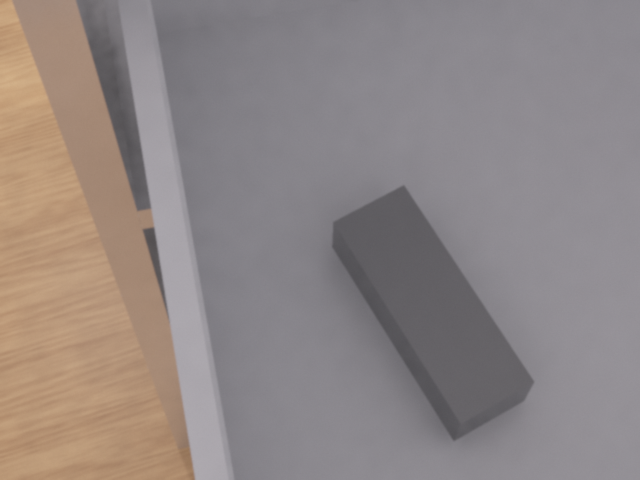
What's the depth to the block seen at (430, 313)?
433 mm
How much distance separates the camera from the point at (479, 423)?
435 mm
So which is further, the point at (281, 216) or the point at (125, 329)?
the point at (125, 329)
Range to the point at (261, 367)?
448 mm
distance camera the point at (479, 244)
467 mm
